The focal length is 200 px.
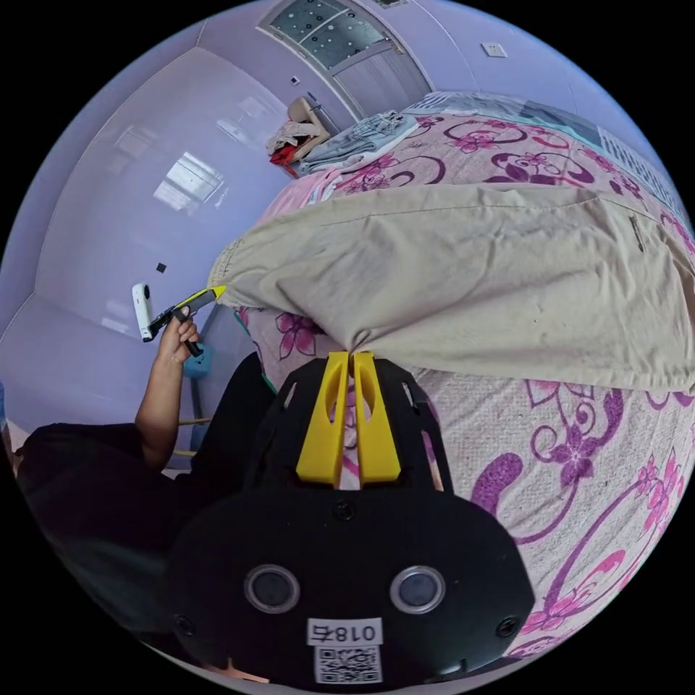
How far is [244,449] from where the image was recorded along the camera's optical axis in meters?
0.34

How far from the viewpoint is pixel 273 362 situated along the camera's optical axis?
390 mm

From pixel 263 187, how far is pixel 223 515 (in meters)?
2.69

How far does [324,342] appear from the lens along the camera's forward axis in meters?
0.32

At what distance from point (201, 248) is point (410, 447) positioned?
262.7 cm

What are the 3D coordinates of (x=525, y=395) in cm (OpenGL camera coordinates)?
(18.6, -4.4, -16.7)

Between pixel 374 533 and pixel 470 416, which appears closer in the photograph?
pixel 374 533

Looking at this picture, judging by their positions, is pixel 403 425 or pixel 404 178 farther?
pixel 404 178

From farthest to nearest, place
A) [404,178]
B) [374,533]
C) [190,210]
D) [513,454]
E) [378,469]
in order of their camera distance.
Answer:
[190,210], [404,178], [513,454], [378,469], [374,533]

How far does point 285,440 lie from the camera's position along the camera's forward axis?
0.227 feet

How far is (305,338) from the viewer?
0.34m

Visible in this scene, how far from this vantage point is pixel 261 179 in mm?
1642

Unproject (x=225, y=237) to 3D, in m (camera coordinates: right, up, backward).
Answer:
(-1.385, 1.292, -1.811)

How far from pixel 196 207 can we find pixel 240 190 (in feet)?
1.69

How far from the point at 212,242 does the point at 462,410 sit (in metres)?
2.62

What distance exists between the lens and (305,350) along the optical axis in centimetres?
33.6

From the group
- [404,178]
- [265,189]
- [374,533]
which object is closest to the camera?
[374,533]

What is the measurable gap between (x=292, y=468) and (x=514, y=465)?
0.731 feet

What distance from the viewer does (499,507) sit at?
139 mm

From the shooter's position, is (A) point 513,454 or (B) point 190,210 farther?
(B) point 190,210

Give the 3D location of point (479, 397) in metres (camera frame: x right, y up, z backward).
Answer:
(0.138, -0.046, -0.190)

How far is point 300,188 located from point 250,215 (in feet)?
6.37

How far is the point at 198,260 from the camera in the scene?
172.3 cm
